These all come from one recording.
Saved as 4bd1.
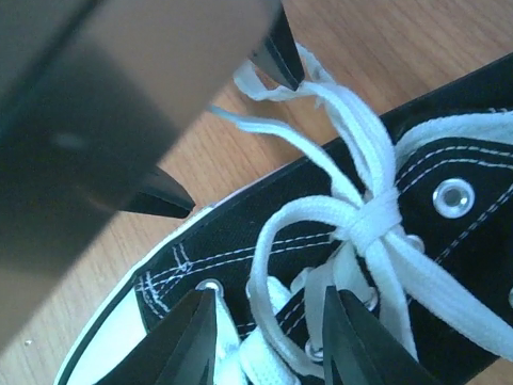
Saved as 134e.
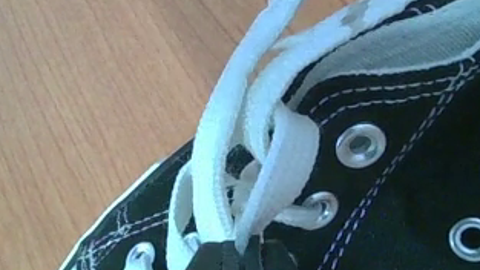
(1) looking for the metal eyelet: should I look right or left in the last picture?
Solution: Right
